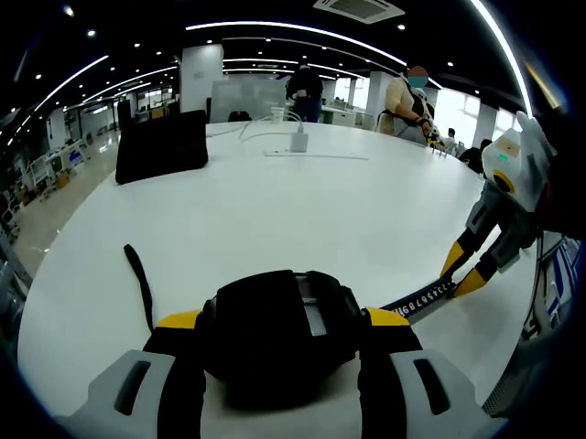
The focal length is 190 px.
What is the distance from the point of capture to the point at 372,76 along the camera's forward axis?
4.597 m

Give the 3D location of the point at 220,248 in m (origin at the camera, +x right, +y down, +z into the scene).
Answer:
(-0.078, 0.029, 0.210)

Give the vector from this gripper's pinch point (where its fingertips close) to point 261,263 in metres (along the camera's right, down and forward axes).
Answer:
(-0.032, -0.016, 0.082)

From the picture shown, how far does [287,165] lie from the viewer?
42.0 cm

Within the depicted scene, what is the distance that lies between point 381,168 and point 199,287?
522 mm

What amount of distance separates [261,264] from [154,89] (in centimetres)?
629.8

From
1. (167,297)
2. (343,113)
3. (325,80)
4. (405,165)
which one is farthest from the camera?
(325,80)

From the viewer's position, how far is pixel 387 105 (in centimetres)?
114.9

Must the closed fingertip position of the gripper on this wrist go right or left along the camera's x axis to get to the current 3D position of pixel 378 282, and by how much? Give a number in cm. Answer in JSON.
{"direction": "right", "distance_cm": 9.3}

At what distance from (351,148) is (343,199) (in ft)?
1.302

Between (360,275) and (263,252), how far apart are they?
4.28 inches

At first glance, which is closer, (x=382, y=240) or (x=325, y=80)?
(x=382, y=240)

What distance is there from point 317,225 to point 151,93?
6.300m

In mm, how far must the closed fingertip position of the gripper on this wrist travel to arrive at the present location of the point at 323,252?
110

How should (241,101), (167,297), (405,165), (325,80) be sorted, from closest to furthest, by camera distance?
(167,297) → (405,165) → (241,101) → (325,80)

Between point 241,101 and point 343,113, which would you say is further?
point 343,113

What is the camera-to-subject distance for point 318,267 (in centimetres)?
20.0

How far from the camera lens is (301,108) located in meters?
2.213

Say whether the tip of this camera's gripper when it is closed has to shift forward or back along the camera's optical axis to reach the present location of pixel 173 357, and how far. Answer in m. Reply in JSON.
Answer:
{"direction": "back", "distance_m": 0.061}

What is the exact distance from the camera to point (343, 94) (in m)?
5.357

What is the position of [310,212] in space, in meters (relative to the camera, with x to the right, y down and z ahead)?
(0.032, -0.014, 0.279)

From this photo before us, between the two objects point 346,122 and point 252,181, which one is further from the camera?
point 346,122

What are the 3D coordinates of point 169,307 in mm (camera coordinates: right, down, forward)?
(-109, 78, 142)

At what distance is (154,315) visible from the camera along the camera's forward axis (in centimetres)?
13.1

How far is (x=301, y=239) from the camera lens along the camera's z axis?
0.232 m

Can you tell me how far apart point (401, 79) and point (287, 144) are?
138.0 cm

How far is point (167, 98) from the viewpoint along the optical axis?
370.7 cm
